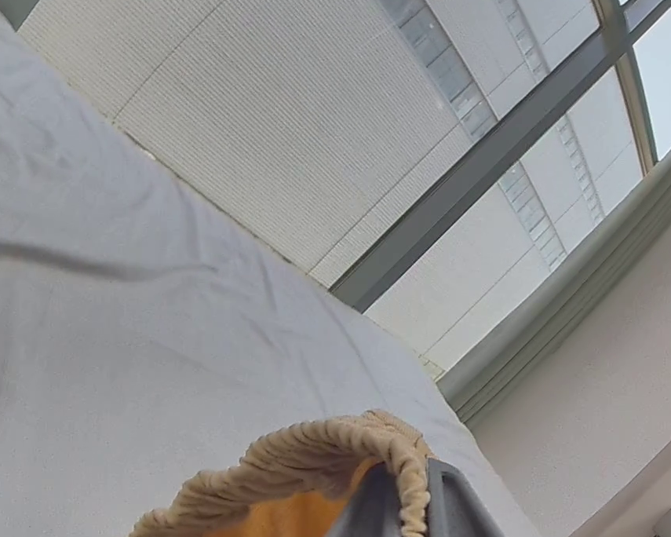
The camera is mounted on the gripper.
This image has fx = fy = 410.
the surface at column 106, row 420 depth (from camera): 34.8 centimeters
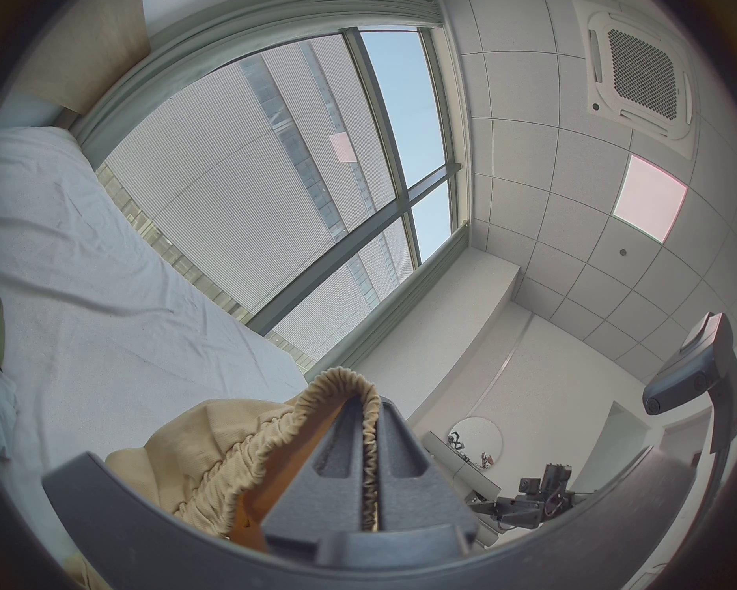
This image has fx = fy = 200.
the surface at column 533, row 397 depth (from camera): 192.8 centimeters
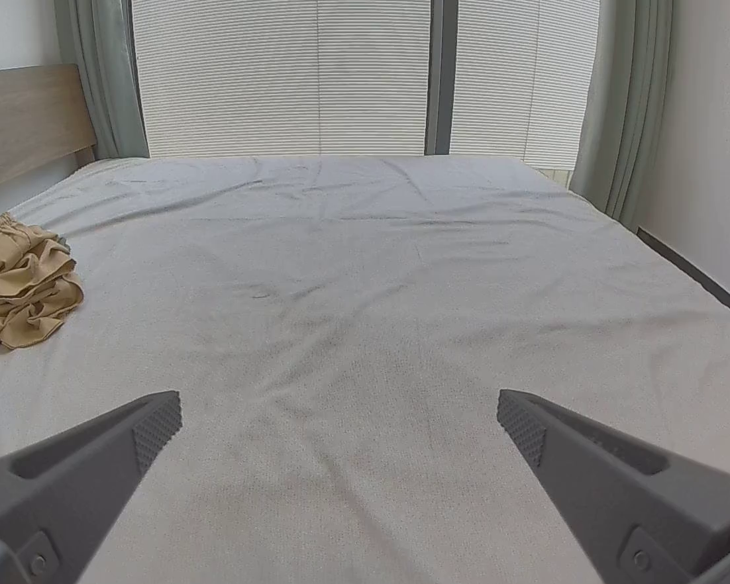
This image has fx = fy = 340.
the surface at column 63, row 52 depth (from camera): 93.1 centimeters
